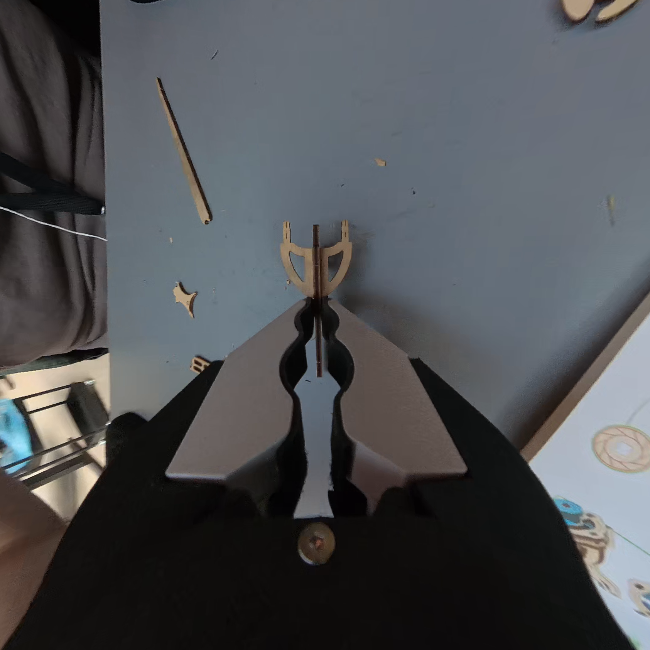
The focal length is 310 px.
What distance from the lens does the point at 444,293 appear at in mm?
131

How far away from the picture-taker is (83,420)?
2.04m

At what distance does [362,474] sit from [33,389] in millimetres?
3362

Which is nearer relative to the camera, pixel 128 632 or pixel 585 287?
pixel 128 632

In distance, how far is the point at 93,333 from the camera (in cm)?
35.6

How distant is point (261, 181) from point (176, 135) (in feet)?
0.27

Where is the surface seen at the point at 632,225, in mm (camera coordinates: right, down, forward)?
(95, -31, 98)

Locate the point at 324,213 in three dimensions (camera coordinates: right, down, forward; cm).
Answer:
(-0.1, -5.6, 15.6)

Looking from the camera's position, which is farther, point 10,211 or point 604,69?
point 10,211

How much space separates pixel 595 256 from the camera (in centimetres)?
10.4

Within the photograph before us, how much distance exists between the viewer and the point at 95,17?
14.80 inches

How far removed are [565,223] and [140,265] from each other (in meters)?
0.28

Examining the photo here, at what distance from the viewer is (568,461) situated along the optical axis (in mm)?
102

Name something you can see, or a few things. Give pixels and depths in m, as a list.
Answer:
- open booklet (632, 498): 0.095 m
- thin wooden stick (184, 153): 0.201 m
- table (452, 117): 0.119 m

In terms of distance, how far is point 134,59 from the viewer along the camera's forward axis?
0.722ft

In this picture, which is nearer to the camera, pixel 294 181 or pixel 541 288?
pixel 541 288

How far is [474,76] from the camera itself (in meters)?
0.11

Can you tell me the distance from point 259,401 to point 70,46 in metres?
0.42
